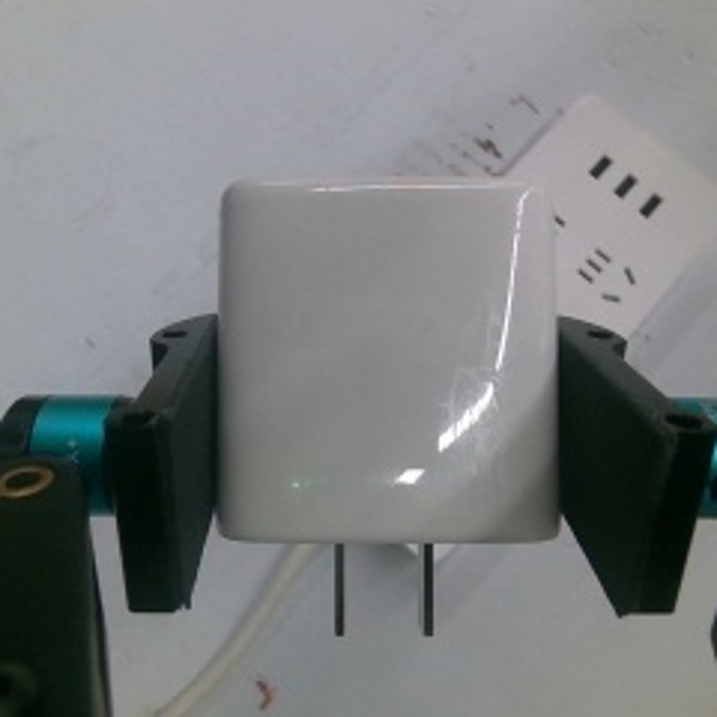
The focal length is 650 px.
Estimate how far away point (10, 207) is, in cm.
31.9
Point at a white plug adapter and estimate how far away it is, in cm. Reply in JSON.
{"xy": [386, 365], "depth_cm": 9.4}
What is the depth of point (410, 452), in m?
0.094
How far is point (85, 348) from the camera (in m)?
0.301
